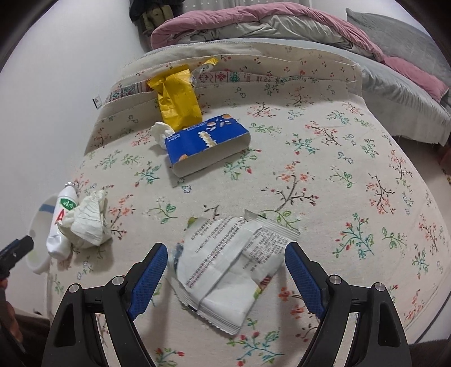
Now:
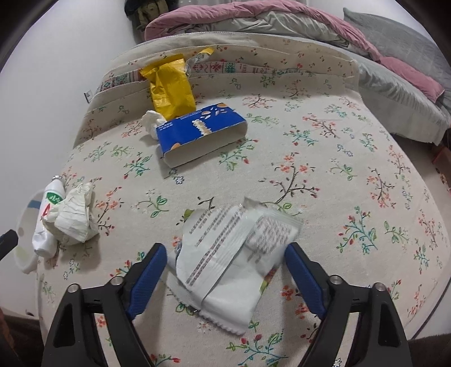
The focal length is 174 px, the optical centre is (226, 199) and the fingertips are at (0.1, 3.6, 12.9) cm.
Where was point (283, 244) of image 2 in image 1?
[278, 253]
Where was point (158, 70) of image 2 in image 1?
[164, 81]
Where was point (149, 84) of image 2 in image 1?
[157, 95]
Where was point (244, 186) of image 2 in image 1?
[247, 195]
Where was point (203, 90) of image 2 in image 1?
[209, 99]
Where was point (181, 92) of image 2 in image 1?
[188, 103]
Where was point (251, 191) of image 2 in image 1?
[253, 199]
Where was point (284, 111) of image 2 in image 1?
[287, 120]
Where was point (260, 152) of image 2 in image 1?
[262, 162]
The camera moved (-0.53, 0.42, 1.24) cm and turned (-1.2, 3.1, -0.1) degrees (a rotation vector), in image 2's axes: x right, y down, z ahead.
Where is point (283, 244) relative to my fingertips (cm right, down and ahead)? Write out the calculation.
In image 1: (278, 253)
Lens distortion: too large to triangulate
Depth ≈ 11.4 cm
Right of the camera ≈ 4.0 cm
Down from the camera ≈ 3.2 cm
From the fingertips = (right, down, depth) - fingertips = (4.0, 3.2, 11.4) - (0.1, 3.6, 12.9) = (3.9, -0.4, -1.5) cm
Between the fingers? maybe
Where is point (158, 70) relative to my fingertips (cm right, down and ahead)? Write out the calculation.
In image 1: (164, 81)
Lens distortion: too large to triangulate
Depth ≈ 19.3 cm
Right of the camera ≈ -10.2 cm
Down from the camera ≈ -19.2 cm
From the fingertips = (right, down, depth) - fingertips = (-10.2, -19.2, 19.3) - (0.1, 3.6, 12.9) = (-10.3, -22.8, 6.4) cm
Between the fingers? no
